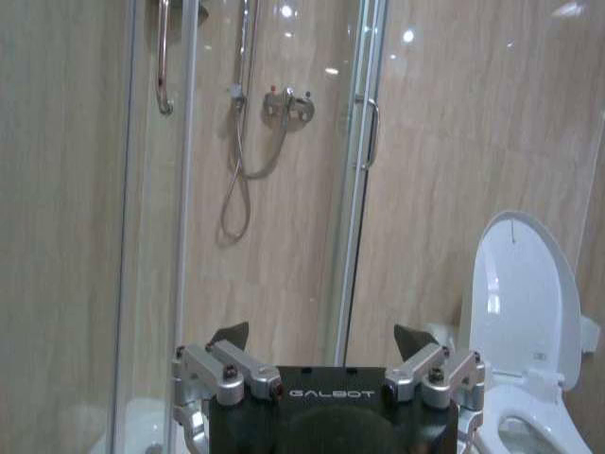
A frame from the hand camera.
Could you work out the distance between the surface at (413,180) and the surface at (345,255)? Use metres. 0.57 m.
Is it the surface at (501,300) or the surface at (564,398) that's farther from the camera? The surface at (564,398).
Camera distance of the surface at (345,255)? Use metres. 0.95 m.
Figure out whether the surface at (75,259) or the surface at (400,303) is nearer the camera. The surface at (75,259).
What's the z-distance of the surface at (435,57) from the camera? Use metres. 1.30 m.
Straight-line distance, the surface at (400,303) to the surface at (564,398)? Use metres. 0.80 m.
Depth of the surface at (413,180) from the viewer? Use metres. 1.34 m.
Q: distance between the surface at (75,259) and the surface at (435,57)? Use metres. 1.42 m.
